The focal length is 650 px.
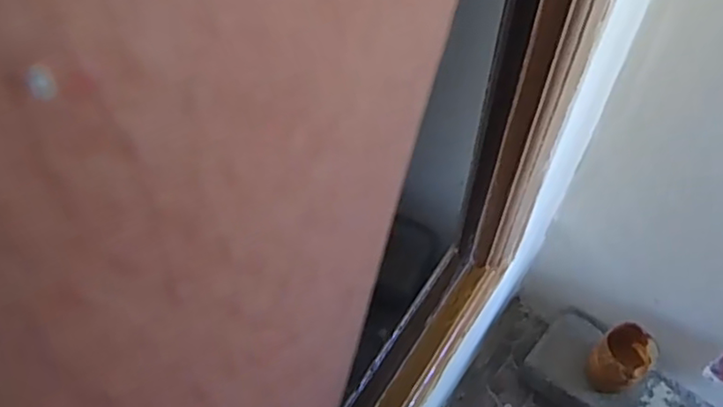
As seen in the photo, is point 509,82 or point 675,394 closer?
point 509,82

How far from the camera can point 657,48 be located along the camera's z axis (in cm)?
51.5

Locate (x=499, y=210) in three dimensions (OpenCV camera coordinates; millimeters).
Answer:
(109, 6, 499)

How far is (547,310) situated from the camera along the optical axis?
87.9 cm

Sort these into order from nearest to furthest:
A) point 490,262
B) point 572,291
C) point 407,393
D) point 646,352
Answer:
point 407,393 → point 490,262 → point 646,352 → point 572,291

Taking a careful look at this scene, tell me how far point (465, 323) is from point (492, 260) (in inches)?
2.41

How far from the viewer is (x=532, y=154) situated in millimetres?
451

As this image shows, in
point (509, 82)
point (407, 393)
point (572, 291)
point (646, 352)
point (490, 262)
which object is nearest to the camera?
point (509, 82)

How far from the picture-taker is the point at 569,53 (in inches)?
14.70

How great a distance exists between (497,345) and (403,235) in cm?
20.4

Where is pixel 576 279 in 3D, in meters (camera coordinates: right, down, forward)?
(0.276, 0.097, 0.810)

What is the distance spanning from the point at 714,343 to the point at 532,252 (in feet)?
0.776

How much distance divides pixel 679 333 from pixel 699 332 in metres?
0.024

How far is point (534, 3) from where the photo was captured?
1.144 feet

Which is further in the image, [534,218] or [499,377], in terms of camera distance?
[499,377]

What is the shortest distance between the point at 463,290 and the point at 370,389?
122 millimetres

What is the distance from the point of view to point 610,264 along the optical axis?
2.454 feet

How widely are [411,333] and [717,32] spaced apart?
33.5 centimetres

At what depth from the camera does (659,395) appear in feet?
2.539

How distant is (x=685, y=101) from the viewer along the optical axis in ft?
1.774

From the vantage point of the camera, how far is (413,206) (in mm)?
917

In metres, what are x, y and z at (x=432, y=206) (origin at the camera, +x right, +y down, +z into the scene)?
(0.101, 0.004, 0.900)

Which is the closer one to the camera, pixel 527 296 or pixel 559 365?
pixel 559 365
